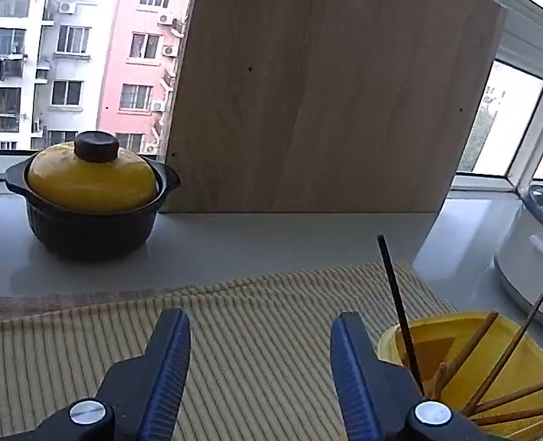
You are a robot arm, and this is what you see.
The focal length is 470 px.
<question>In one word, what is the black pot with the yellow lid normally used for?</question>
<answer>Cooking</answer>
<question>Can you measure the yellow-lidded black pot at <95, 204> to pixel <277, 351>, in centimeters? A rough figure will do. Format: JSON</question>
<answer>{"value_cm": 23}</answer>
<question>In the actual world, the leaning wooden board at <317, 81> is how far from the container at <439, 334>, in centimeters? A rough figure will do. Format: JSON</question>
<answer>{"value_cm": 40}</answer>
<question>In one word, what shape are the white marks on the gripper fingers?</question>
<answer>Oval</answer>
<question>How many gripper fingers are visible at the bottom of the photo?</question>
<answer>Two fingers</answer>
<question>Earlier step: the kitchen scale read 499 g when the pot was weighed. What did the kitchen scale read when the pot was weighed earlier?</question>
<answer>499 g</answer>
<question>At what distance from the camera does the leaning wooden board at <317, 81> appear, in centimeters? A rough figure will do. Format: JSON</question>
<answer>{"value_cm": 62}</answer>
